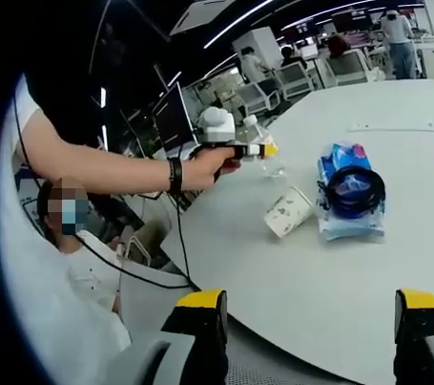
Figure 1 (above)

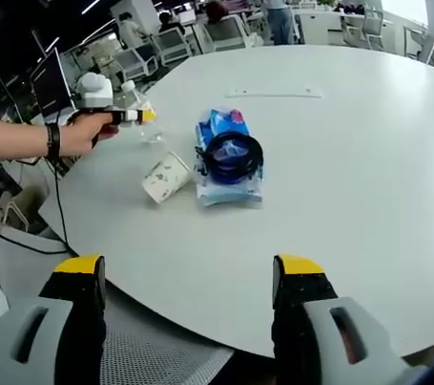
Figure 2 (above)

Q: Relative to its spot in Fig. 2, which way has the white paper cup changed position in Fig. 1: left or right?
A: right
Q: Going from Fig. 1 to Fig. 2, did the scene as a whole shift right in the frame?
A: no
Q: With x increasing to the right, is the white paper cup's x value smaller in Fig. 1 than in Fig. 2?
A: no
